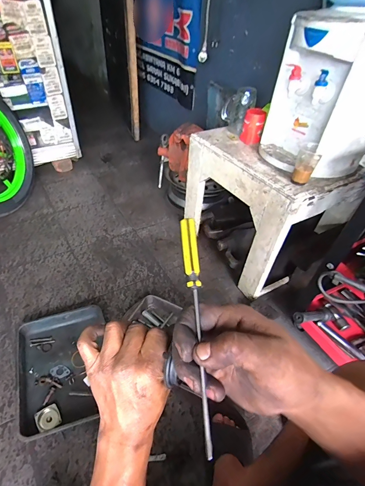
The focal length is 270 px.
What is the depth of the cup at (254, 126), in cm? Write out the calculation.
Edges: (258, 107), (248, 145)
Real span ≈ 12.9 cm
Span in pixels = √((258 - 248)² + (145 - 107)²) = 39 px
Distance from the camera = focal length × real span / span in pixels = 270 × 12.9 / 39 = 89.3 cm
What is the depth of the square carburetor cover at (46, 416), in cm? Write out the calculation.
Edges: (35, 423), (60, 413)
Real span ≈ 7.2 cm
Span in pixels = √((60 - 35)² + (423 - 413)²) = 27 px
Distance from the camera = focal length × real span / span in pixels = 270 × 7.2 / 27 = 72.0 cm
